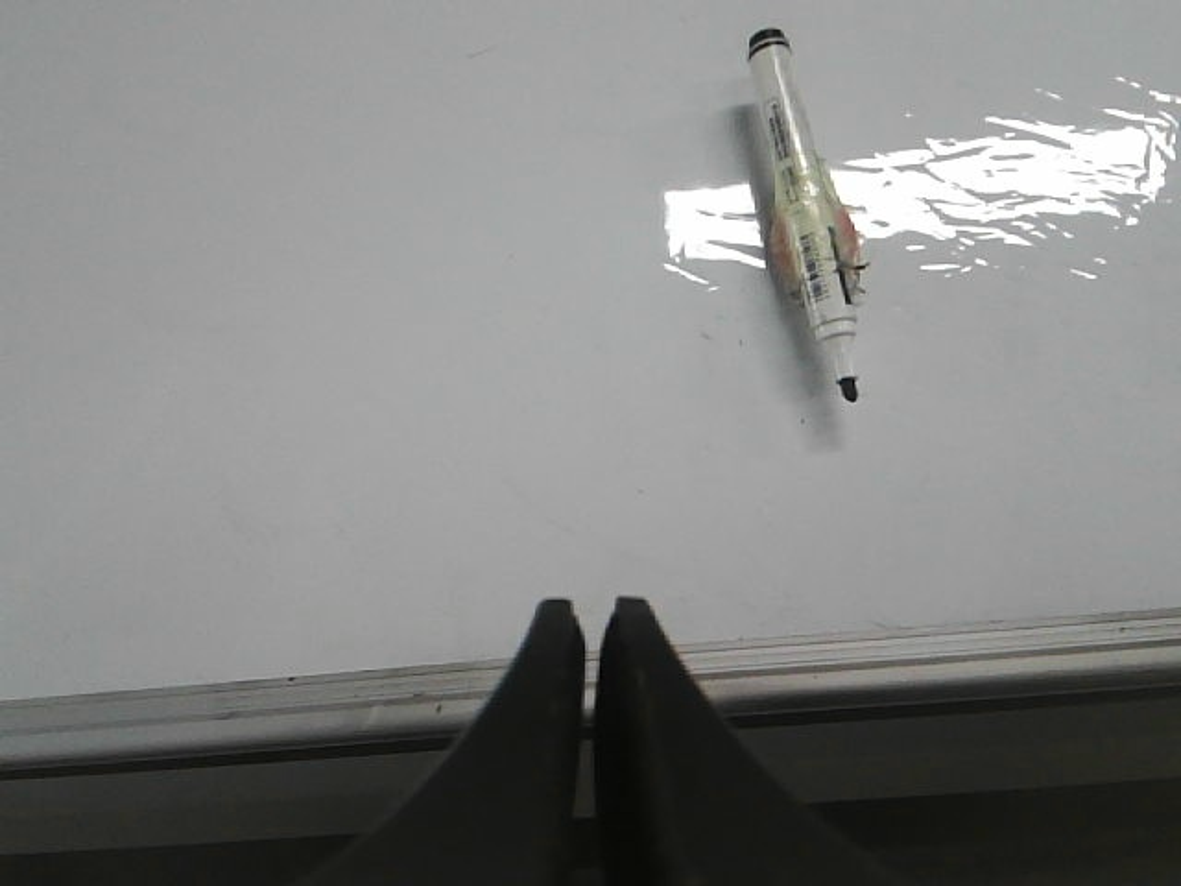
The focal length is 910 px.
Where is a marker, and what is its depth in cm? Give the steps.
Position in the image: (814, 248)
Endpoints: (773, 221), (846, 210)
Size in pixels = √((846 − 773)² + (221 − 210)²) = 74 px
Actual size ≈ 2.4 cm
Distance from the camera = focal length × actual size / size in pixels = 910 × 2.4 / 74 = 29.5 cm
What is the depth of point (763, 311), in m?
0.320
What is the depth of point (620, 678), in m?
0.093
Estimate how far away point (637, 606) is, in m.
0.112
